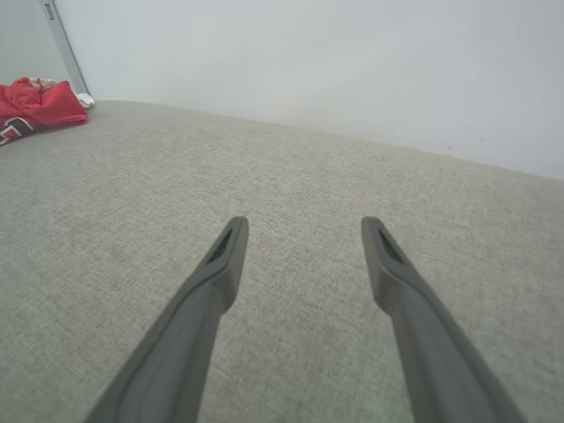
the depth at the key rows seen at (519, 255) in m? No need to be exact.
not in the image
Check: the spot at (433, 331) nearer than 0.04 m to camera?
no
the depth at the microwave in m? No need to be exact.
no microwave in view
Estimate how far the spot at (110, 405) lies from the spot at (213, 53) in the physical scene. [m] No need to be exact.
0.61
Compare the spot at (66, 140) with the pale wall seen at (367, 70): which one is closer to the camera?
spot at (66, 140)
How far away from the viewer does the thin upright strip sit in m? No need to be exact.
0.78
